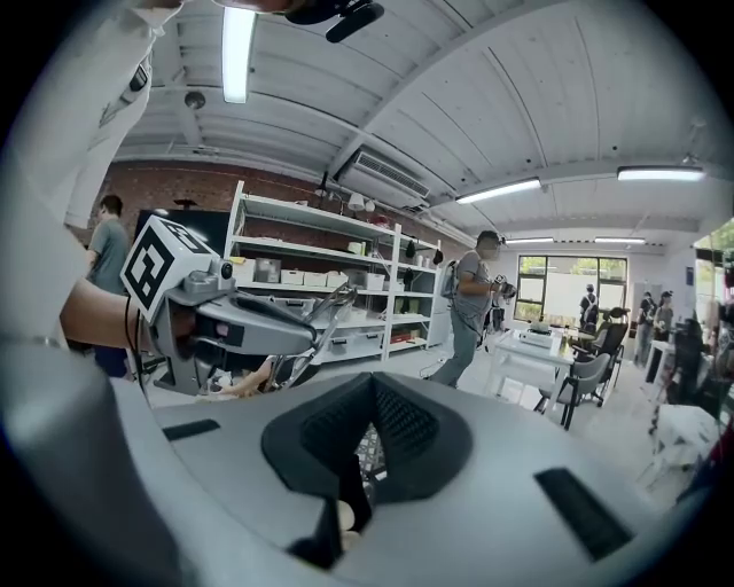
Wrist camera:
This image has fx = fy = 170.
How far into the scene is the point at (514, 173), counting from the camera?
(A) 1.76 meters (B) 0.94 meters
A
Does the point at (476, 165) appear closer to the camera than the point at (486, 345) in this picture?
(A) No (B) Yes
B
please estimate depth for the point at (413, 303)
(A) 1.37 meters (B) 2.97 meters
B
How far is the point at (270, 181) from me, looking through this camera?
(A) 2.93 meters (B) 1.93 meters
B
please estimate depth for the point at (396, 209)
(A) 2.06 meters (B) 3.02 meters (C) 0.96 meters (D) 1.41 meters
B
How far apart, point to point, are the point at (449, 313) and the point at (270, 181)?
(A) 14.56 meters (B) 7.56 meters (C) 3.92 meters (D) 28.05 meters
C
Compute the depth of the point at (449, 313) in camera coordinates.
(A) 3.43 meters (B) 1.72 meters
A
